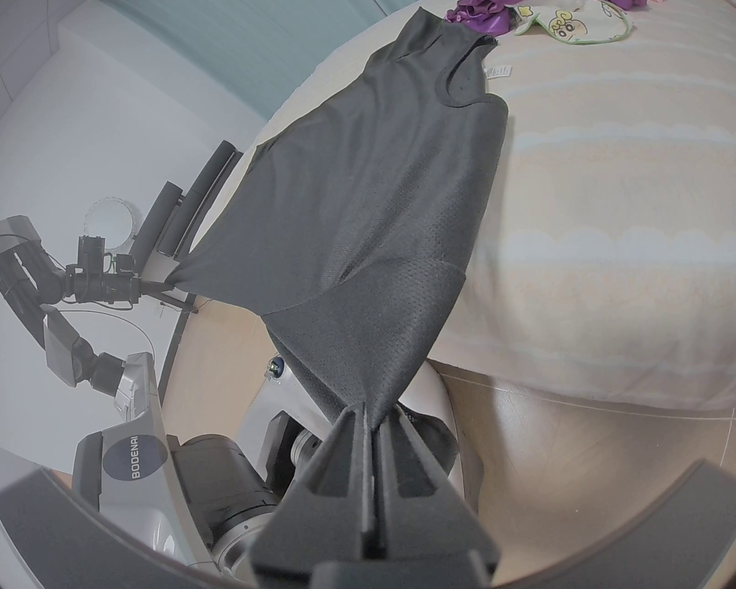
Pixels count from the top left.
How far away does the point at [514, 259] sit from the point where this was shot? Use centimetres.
Approx. 11.0 cm

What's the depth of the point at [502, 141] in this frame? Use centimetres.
Approx. 12.6 cm

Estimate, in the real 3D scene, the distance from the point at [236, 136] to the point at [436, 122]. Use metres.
Approx. 2.572 m

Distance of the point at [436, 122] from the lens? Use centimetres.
Approx. 16.8 cm

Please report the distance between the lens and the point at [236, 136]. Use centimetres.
Approx. 185.4 cm

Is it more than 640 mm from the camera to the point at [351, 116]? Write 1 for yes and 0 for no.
0

